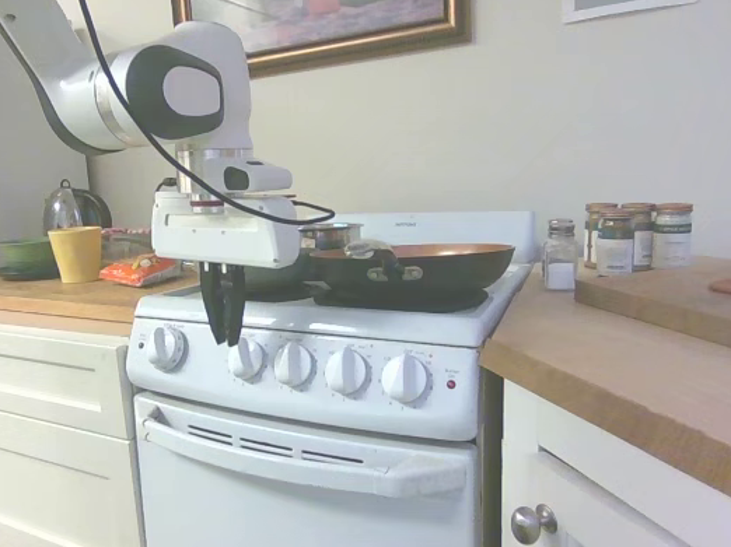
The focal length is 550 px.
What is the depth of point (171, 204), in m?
0.644
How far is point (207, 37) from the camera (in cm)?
55.7
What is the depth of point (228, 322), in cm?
63.1
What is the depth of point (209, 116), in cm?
53.3
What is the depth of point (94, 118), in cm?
52.2
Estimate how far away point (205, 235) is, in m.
0.620
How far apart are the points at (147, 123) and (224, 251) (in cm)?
16.5
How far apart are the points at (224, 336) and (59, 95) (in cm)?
30.3
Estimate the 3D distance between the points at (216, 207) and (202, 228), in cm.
3.9
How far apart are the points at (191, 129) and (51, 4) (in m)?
0.178
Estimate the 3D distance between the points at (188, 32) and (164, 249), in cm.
24.7
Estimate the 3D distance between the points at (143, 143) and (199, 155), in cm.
6.4
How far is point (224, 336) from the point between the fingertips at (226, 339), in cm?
1.6
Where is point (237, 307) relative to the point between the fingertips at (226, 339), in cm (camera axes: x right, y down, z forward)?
1.5, -3.9, -1.2
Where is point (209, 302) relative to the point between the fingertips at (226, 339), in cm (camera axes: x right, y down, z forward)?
-1.8, -4.3, -0.8
